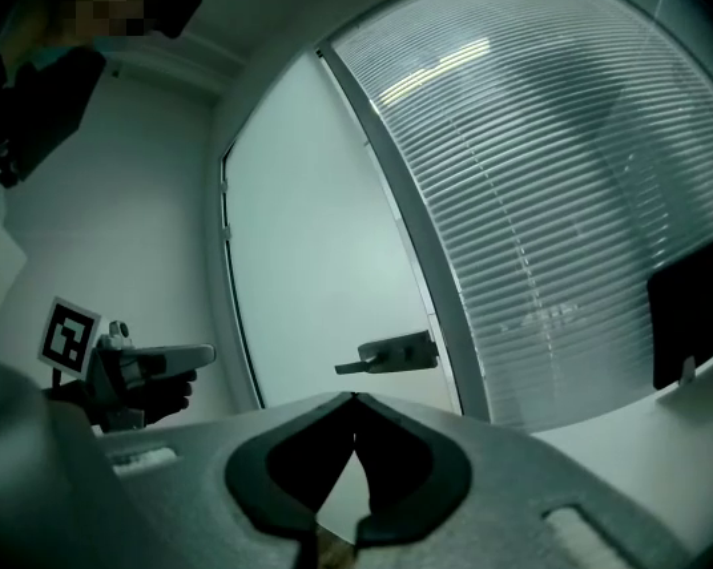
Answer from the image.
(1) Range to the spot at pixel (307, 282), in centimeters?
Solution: About 62 centimeters
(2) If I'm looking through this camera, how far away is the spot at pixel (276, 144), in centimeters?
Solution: About 74 centimeters
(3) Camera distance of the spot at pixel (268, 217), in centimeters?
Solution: About 75 centimeters
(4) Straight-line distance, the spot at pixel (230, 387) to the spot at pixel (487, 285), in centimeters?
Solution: About 130 centimeters
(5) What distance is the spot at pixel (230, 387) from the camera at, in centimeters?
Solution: About 96 centimeters
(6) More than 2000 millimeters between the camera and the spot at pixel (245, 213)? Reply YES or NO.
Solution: NO
